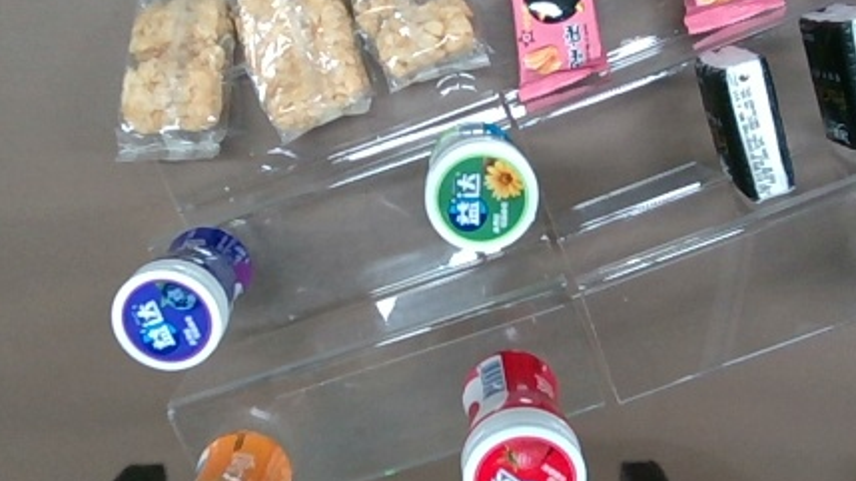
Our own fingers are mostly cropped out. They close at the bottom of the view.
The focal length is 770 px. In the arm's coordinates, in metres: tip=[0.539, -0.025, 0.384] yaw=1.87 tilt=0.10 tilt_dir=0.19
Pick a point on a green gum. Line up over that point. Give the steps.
Green gum: pixel (481, 188)
Spot straight below the gripper: (436, 211)
Gap right in the picture ≈ 0.022 m
Gap up in the picture ≈ 0.011 m
Picture right, in the arm's axes = (cos(yaw), sin(yaw)) = (cos(1.87), sin(1.87)) = (-0.295, 0.956)
Picture up, in the arm's axes = (-sin(yaw), cos(yaw)) = (-0.956, -0.295)
Move = gap right × picture right + gap up × picture up = 0.022 × (-0.295, 0.956) + 0.011 × (-0.956, -0.295) = (-0.017, 0.018) m
New position = tip + move = (0.539, -0.025) + (-0.017, 0.018) = (0.522, -0.007) m
Length of the move = √((-0.017)² + 0.018²) = 0.025 m
Lined up before moving (within 0.02 m)? 0.025 ≥ 0.02, so no
